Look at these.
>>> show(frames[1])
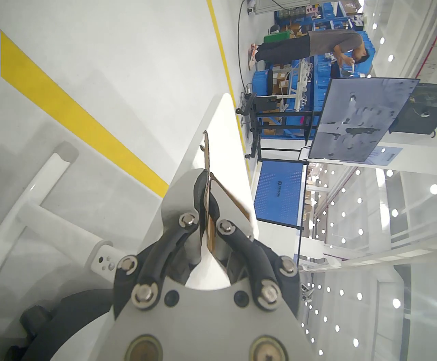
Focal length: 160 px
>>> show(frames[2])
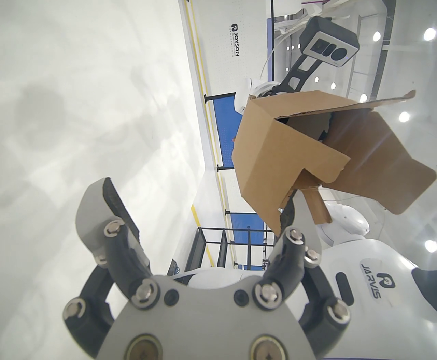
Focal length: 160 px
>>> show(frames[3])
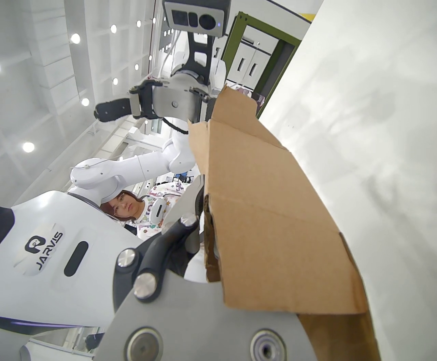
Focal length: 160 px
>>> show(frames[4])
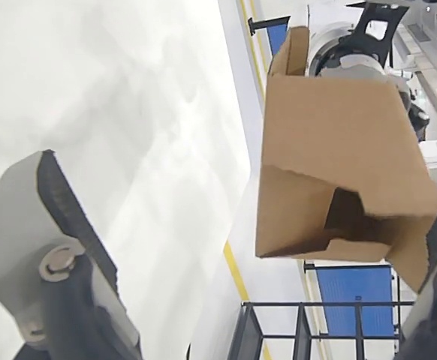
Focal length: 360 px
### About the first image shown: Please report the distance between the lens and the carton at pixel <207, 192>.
It's about 0.4 feet away.

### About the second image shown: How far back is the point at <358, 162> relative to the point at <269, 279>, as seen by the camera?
The gap is 0.2 feet.

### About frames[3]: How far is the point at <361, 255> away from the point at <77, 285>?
Estimated: 1.6 feet.

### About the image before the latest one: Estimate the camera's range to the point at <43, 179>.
Depth: 11.8 feet.

